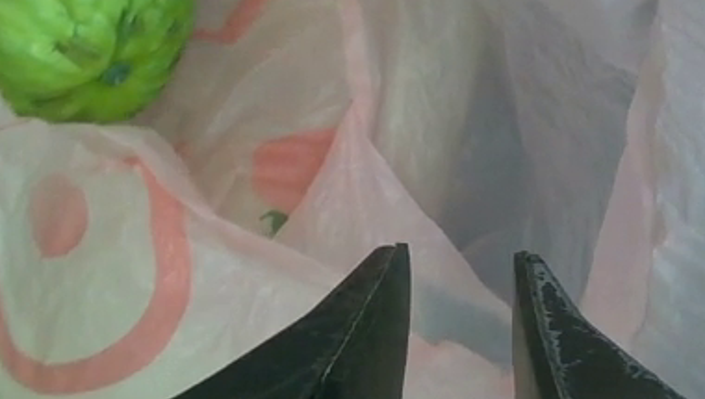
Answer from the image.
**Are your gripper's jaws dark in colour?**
Yes, they are.

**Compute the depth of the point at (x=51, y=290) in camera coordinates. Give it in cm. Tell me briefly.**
From where the picture was taken, the point at (x=51, y=290) is about 22.9 cm away.

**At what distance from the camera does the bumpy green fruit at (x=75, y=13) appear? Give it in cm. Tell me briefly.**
The camera is separated from the bumpy green fruit at (x=75, y=13) by 24.8 cm.

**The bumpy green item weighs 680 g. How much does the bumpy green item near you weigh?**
680 g

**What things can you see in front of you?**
I can see a bumpy green fruit or vegetable, a whitish plastic bag with red markings, and my two dark gripper jaws.

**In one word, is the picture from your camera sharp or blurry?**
Blurry

